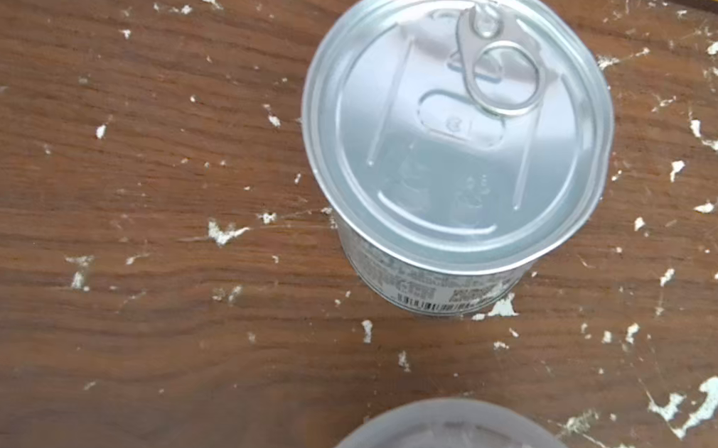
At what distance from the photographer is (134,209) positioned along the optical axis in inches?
7.07

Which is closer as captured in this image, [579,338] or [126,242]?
[579,338]

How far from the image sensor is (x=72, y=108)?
0.630ft

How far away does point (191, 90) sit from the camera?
7.56 inches

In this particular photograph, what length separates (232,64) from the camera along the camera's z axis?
7.64 inches

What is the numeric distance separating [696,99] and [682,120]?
12 mm

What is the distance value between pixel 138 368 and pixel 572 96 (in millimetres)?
150

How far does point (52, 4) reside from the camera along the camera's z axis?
0.206 metres

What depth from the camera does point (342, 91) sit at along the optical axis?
117 millimetres

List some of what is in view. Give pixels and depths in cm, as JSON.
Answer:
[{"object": "short silver pull-tab tin can", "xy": [455, 127], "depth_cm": 11.5}]

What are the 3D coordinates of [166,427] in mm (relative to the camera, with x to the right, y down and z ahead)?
(-57, 59, 158)

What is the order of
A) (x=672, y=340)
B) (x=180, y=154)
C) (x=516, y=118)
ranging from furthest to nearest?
(x=180, y=154) → (x=672, y=340) → (x=516, y=118)

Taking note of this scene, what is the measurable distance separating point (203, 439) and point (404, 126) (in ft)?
0.362

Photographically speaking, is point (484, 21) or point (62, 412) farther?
point (62, 412)

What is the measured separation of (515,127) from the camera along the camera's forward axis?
11.3cm

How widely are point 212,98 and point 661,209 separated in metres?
0.173

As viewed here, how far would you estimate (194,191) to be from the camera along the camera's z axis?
0.180m

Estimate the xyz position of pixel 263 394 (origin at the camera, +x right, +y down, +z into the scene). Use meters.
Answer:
(-0.029, 0.051, 0.158)
